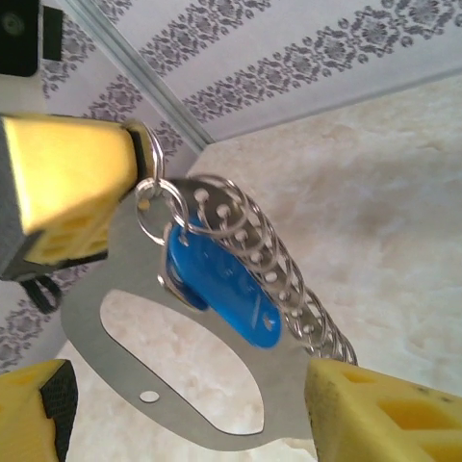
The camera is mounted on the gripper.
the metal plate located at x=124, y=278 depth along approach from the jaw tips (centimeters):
3.4
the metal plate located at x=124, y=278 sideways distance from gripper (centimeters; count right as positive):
-2.1
